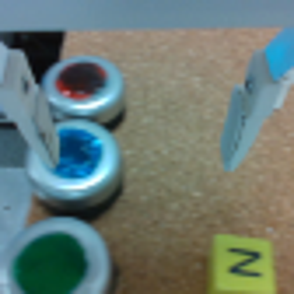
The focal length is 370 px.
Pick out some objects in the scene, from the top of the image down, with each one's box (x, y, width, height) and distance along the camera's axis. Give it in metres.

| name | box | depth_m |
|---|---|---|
| silver tin with red | [42, 56, 80, 66] | 0.299 |
| yellow letter block | [210, 234, 66, 60] | 0.225 |

